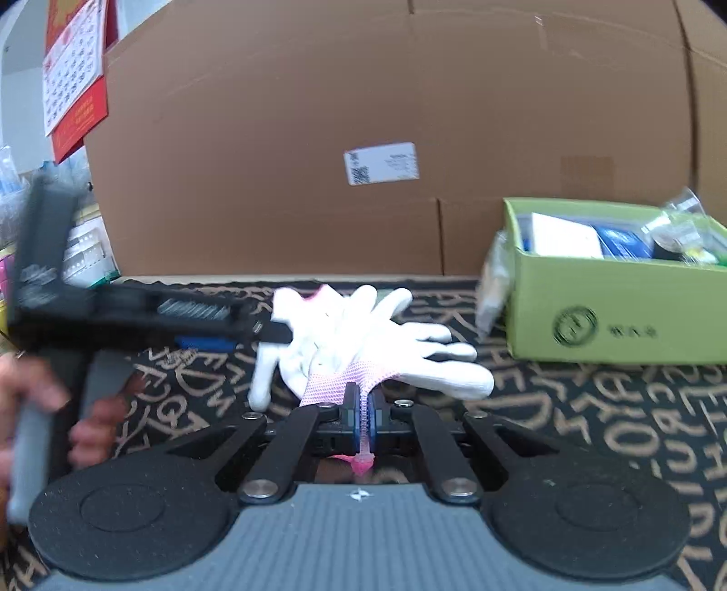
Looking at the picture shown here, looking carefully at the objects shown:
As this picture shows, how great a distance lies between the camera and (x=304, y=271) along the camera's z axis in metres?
0.419

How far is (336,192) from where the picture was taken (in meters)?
0.359

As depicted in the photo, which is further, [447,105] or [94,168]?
[94,168]

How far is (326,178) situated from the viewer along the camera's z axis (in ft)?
1.160

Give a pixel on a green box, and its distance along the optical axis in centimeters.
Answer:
[613,313], 17.0 centimeters

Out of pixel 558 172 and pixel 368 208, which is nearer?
pixel 558 172

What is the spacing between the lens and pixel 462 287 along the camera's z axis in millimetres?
340

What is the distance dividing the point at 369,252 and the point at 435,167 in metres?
0.122

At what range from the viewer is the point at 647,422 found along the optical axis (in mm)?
144

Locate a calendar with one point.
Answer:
[75, 77]

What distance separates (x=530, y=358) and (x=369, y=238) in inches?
8.95

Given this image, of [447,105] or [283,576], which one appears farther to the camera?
[447,105]

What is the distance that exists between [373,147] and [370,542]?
346 millimetres

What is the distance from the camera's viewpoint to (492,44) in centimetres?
23.6

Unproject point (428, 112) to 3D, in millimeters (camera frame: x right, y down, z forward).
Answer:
(60, -194, 291)

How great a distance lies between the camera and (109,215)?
471mm

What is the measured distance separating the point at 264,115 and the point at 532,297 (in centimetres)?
33.7

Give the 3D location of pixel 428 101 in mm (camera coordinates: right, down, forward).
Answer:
(60, -204, 285)

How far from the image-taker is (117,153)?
15.85 inches
